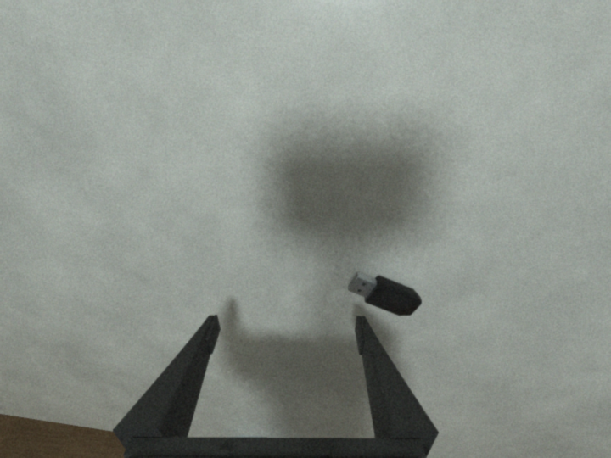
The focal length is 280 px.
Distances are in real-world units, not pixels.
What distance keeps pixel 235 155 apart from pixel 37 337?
271 millimetres

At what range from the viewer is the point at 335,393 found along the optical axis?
231mm

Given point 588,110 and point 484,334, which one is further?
point 484,334

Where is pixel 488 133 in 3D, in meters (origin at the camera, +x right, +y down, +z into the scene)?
(0.075, -0.039, 0.113)

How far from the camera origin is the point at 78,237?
175mm

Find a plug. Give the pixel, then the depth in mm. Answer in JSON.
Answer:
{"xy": [385, 293], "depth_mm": 154}

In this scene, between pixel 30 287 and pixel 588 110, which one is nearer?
pixel 588 110

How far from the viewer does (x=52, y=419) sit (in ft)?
1.15

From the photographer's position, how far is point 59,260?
188mm

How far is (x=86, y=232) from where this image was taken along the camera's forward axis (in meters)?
0.17

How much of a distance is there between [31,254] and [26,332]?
0.365 ft

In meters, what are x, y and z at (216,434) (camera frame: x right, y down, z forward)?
(-0.099, 0.230, 0.308)

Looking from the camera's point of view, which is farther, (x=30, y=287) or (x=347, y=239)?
(x=30, y=287)

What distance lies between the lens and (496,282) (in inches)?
5.94

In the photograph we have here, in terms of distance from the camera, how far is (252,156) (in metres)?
0.13

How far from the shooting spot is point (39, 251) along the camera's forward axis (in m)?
0.19

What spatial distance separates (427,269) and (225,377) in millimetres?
195

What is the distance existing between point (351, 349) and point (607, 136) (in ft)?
0.57
